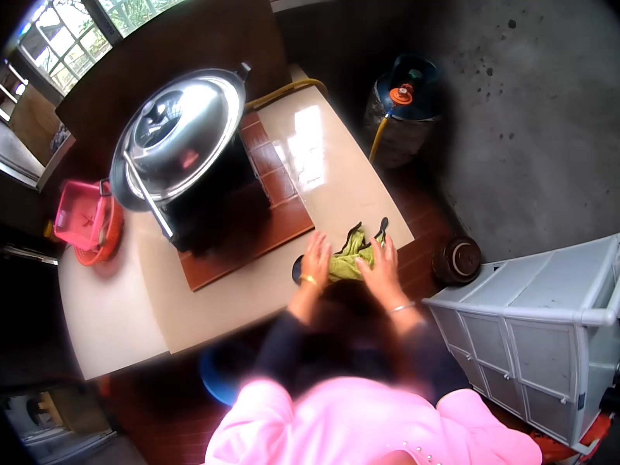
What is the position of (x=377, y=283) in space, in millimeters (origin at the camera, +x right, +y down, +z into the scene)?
(130, 98, 443)

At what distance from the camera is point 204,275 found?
2.018ft

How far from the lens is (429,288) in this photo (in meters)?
1.16

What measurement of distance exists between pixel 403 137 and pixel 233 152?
2.353ft

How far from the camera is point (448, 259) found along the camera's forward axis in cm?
96.5

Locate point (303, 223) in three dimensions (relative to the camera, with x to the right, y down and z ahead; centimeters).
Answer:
(-1.6, -2.3, 61.5)

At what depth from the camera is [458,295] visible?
0.87 meters

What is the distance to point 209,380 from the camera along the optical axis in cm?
84.2

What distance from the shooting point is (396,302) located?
0.41 metres

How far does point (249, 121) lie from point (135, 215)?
0.50m

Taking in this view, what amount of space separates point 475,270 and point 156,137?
1265 millimetres

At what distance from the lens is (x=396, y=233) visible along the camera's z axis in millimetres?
593

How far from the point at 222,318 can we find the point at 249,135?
56.5 cm

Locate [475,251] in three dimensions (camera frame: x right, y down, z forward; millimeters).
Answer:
(775, 85, 921)

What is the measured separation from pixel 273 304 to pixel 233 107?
499 mm

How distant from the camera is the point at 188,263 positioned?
0.62 m

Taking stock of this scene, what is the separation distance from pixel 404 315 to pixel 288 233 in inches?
13.82

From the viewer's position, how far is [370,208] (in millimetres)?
629
